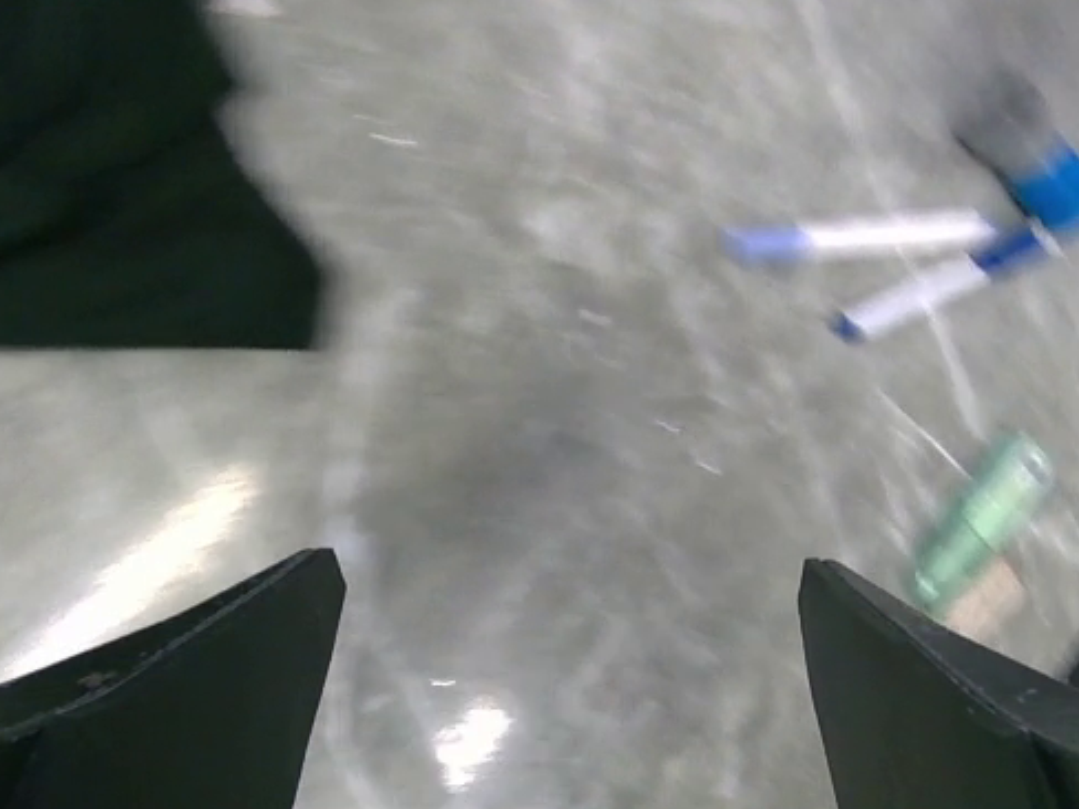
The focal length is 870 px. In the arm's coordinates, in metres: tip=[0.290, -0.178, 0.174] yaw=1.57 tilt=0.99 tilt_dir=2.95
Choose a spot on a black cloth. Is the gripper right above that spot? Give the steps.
Black cloth: at (82, 211)
Where the gripper would land: (458, 558)
Offset right in the image ~ -0.119 m
Offset up in the image ~ 0.104 m
Image right, in the arm's axes = (cos(yaw), sin(yaw)) = (cos(1.57), sin(1.57)) = (0.001, 1.000)
Image up, in the arm's axes = (-sin(yaw), cos(yaw)) = (-1.000, 0.001)
Move = offset right * image right + offset up * image up = -0.119 * (0.001, 1.000) + 0.104 * (-1.000, 0.001) = (-0.104, -0.119) m
Target = tip + move = (0.290, -0.178) + (-0.104, -0.119) = (0.186, -0.297) m
Length of the move = sqrt((-0.104)**2 + (-0.119)**2) = 0.158 m
Lined up (within 0.02 m)? 0.158 >= 0.02, so no
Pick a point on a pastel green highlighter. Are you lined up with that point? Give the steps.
Pastel green highlighter: at (1000, 500)
Where the gripper would land: (458, 558)
Offset right in the image ~ 0.221 m
Offset up in the image ~ 0.025 m
Image right, in the arm's axes = (cos(yaw), sin(yaw)) = (cos(1.57), sin(1.57)) = (0.001, 1.000)
Image up, in the arm's axes = (-sin(yaw), cos(yaw)) = (-1.000, 0.001)
Move = offset right * image right + offset up * image up = 0.221 * (0.001, 1.000) + 0.025 * (-1.000, 0.001) = (-0.025, 0.221) m
Target = tip + move = (0.290, -0.178) + (-0.025, 0.221) = (0.265, 0.043) m
Length of the move = sqrt((-0.025)**2 + 0.221**2) = 0.222 m
Lined up (within 0.02 m)? 0.222 >= 0.02, so no
